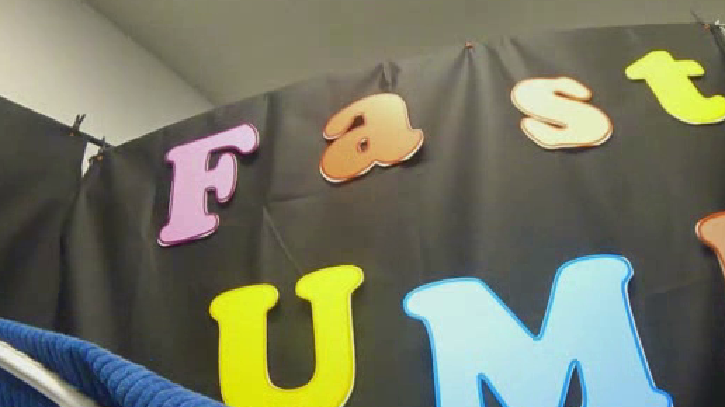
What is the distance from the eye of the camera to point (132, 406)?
9.7 cm

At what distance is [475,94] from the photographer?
3.000 ft

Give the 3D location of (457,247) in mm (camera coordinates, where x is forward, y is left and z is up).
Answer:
(686, -147, -76)

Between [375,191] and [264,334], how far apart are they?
1.143 ft

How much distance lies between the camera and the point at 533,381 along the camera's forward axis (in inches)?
20.30

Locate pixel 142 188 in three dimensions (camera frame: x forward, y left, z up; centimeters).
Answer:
(103.8, 54.9, 5.9)

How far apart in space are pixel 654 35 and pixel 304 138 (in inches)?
34.93

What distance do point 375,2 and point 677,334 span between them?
79.56 inches

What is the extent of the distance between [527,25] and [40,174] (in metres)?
2.264

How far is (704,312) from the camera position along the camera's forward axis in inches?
19.02

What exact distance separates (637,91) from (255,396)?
3.144 feet

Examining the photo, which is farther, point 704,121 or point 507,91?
point 507,91

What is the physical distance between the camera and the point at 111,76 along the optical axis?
1890 mm

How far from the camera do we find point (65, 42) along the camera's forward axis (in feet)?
5.354

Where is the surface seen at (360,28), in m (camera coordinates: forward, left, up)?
(2.137, 0.017, 1.015)

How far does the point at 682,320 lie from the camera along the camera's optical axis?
0.491 meters

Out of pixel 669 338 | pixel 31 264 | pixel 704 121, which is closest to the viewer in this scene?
pixel 669 338

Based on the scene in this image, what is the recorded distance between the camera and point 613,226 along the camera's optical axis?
0.613 metres

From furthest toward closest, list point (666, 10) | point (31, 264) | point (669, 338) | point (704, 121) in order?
point (666, 10) → point (31, 264) → point (704, 121) → point (669, 338)

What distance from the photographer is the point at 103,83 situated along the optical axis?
1846 millimetres

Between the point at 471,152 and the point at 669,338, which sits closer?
the point at 669,338

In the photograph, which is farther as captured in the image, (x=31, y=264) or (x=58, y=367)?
(x=31, y=264)

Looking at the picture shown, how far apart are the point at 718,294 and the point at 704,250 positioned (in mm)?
80
